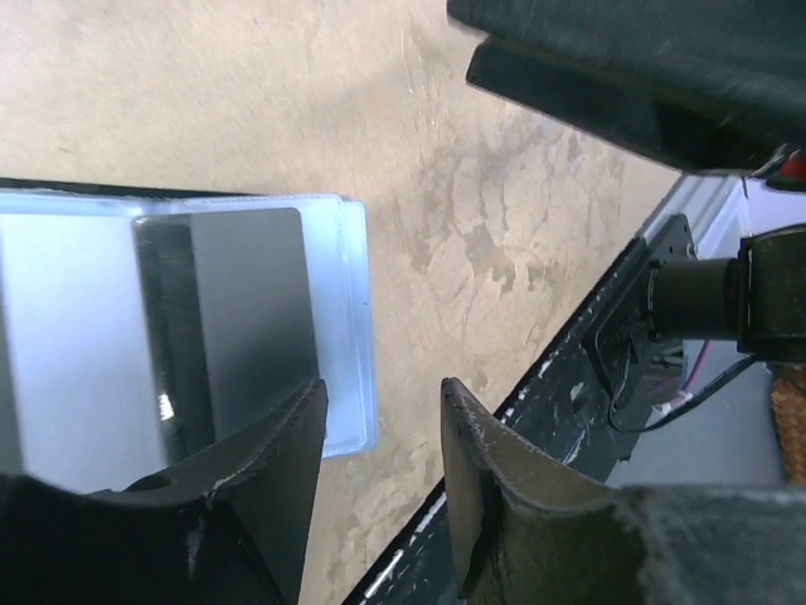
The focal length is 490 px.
<question>Would the gripper's fingertips be past the black table rail @ (x=592, y=366) after a 20 centimeters push forward? Reply YES or NO.</question>
<answer>YES</answer>
<question>To bring the black table rail @ (x=592, y=366) to the holder @ (x=76, y=329), should the robot move it toward the left or the right side of the image?</question>
<answer>left</answer>
<question>Hey, is the sleeved card @ (x=246, y=315) more than 3 centimeters away from the gripper's fingertips if you measure in a straight line? Reply YES or NO.</question>
<answer>YES</answer>
<question>If the holder @ (x=76, y=329) stays put, does the black table rail @ (x=592, y=366) need a nudge closer to the camera or farther from the camera to meet it?</question>
<answer>closer</answer>
